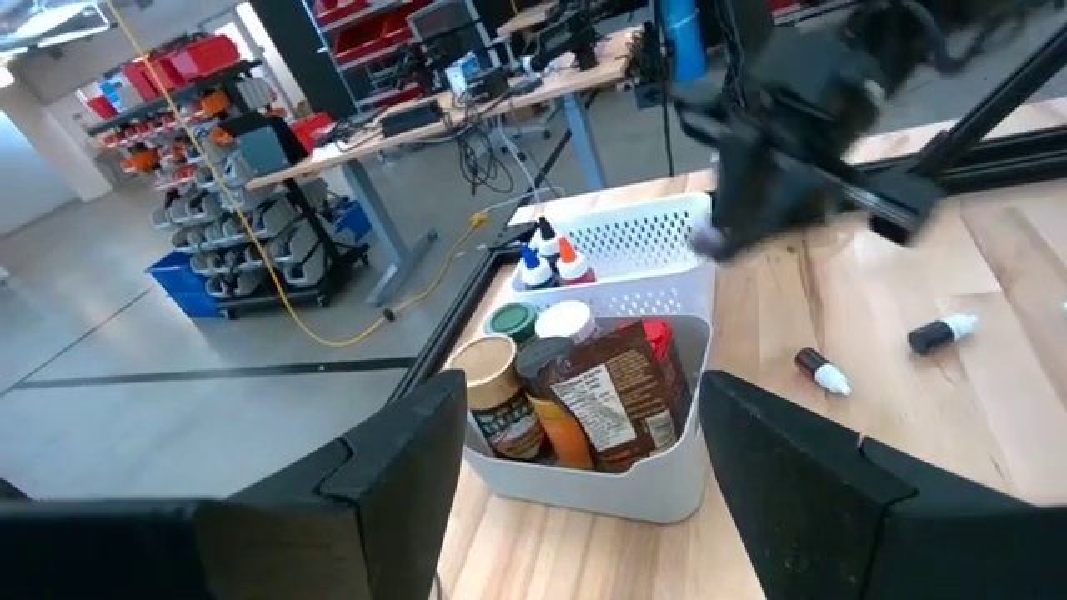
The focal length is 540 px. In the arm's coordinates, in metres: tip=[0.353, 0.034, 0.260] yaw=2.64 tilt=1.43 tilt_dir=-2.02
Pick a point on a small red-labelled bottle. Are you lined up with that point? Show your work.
Small red-labelled bottle: pixel (572, 265)
Going straight down, the gripper lands: below the image
Gap right in the image ≈ -0.025 m
Gap up in the image ≈ 0.374 m
Image right, in the arm's axes = (cos(yaw), sin(yaw)) = (cos(2.64), sin(2.64)) = (-0.877, 0.481)
Image up, in the arm's axes = (-sin(yaw), cos(yaw)) = (-0.481, -0.877)
Move = gap right × image right + gap up × image up = -0.025 × (-0.877, 0.481) + 0.374 × (-0.481, -0.877) = (-0.158, -0.340) m
Target = tip + move = (0.353, 0.034) + (-0.158, -0.340) = (0.195, -0.306) m
Distance to move = √((-0.158)² + (-0.340)²) = 0.375 m
Lined up (within 0.02 m)? 0.375 ≥ 0.02, so no
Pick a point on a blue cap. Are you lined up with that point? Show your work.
Blue cap: pixel (530, 260)
Going straight down, the gripper lands: below the image
Gap right in the image ≈ -0.064 m
Gap up in the image ≈ 0.393 m
Image right, in the arm's axes = (cos(yaw), sin(yaw)) = (cos(2.64), sin(2.64)) = (-0.877, 0.481)
Image up, in the arm's axes = (-sin(yaw), cos(yaw)) = (-0.481, -0.877)
Move = gap right × image right + gap up × image up = -0.064 × (-0.877, 0.481) + 0.393 × (-0.481, -0.877) = (-0.133, -0.375) m
Target = tip + move = (0.353, 0.034) + (-0.133, -0.375) = (0.220, -0.341) m
Distance to move = √((-0.133)² + (-0.375)²) = 0.398 m
Lined up (within 0.02 m)? 0.398 ≥ 0.02, so no
